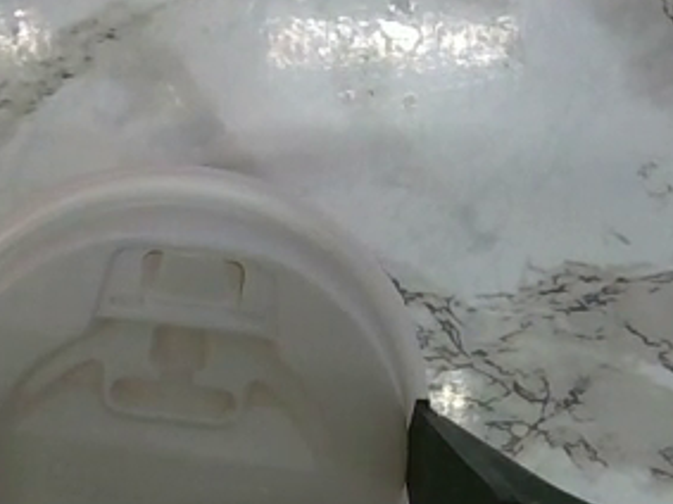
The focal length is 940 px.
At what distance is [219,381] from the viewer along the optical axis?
0.473ft

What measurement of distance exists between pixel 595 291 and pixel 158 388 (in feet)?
0.542

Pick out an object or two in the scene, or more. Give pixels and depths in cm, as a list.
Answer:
- takeout coffee [160,431]: 14.5 cm

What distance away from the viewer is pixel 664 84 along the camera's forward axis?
0.265 m

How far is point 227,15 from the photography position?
246 millimetres

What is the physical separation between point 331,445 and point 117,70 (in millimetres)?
137

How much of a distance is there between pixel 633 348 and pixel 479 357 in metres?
0.044

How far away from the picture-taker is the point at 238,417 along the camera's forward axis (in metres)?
0.146

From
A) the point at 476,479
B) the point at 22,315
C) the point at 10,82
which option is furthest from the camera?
the point at 10,82

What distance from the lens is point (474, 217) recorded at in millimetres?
266

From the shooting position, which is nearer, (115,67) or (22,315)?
(22,315)

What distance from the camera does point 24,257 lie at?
0.136 metres

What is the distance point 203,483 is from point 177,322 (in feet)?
0.091

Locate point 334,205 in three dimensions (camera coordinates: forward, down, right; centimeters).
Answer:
(26.0, -1.2, -0.1)

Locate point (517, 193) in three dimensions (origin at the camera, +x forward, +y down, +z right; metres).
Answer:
(0.266, -0.015, 0.048)

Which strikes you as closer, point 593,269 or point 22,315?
point 22,315

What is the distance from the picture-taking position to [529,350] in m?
0.276

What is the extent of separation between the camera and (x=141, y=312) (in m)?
0.140
